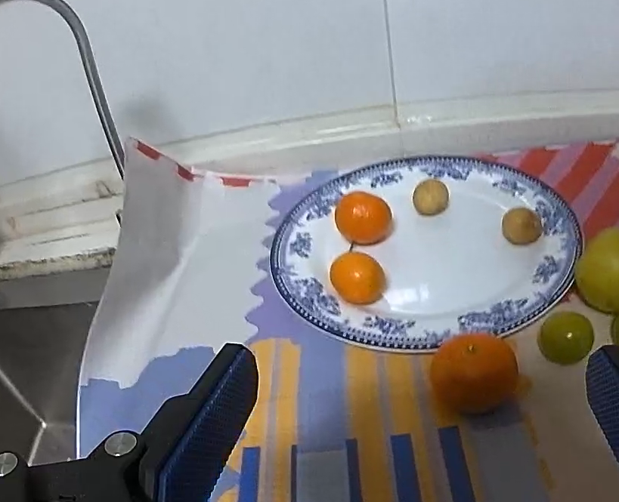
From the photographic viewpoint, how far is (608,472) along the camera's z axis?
0.160m

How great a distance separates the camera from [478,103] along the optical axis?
1.256 feet

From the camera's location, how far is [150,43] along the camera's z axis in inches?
14.62

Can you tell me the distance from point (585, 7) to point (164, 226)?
1.339 ft

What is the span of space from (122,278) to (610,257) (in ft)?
1.043

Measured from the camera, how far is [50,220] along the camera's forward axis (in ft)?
1.550

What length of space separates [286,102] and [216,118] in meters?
0.068

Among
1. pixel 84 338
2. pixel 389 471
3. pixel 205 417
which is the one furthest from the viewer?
pixel 84 338

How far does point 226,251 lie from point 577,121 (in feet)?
1.097

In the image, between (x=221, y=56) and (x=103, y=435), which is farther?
(x=221, y=56)

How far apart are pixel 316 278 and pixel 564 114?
0.905 feet

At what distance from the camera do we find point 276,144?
0.414m

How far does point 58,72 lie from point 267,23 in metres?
0.221

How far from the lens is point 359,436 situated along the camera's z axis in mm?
215

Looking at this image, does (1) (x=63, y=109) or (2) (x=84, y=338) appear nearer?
(2) (x=84, y=338)

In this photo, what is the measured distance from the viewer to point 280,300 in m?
0.309

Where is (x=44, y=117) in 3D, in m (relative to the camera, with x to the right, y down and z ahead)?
(-0.288, -0.130, 0.419)

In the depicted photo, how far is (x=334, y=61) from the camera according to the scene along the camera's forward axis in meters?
0.374

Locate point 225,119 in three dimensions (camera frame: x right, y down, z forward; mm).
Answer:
(-81, -118, 413)

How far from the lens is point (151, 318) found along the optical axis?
0.326m

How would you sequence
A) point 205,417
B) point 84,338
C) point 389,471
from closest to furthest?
point 205,417 < point 389,471 < point 84,338

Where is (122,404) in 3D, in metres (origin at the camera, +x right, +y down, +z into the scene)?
(-0.123, 0.096, 0.269)

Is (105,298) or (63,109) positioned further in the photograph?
(63,109)
